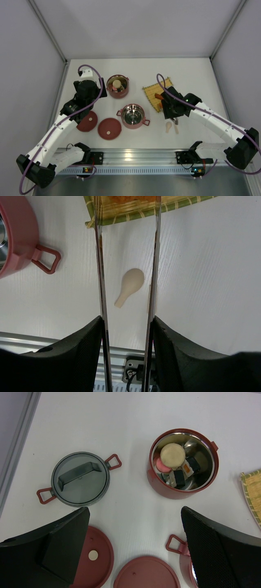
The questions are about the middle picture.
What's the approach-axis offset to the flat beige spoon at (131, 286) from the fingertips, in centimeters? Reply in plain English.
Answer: The remaining forward travel before the fingers are even with the flat beige spoon at (131, 286) is 10.6 centimeters.
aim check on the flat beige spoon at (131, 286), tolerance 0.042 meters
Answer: No
